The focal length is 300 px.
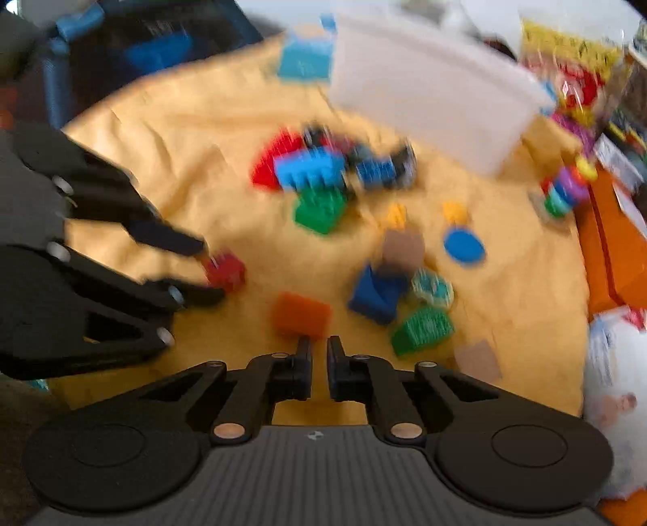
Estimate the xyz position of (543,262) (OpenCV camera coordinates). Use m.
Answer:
(0.234, -0.010, 0.251)

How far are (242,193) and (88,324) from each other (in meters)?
0.177

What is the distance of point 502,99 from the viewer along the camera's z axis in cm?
23.3

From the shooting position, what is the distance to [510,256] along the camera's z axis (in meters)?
0.244

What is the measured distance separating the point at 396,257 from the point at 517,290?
129 mm

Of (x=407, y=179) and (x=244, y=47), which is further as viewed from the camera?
(x=244, y=47)

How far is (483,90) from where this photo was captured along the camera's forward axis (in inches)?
9.36

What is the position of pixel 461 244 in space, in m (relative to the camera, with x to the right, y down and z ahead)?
(0.122, -0.023, 0.237)

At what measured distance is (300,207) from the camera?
0.215m

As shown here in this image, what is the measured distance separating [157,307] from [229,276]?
63 millimetres

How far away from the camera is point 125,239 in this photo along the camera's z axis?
189mm

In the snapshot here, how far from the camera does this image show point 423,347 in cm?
17.2

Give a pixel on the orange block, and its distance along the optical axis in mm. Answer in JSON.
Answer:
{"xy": [301, 314], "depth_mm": 171}

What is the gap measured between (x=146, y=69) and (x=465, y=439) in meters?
0.793

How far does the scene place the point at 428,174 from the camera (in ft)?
0.971

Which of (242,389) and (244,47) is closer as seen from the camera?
(242,389)

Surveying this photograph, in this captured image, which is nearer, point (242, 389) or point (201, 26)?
point (242, 389)

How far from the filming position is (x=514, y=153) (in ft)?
1.247
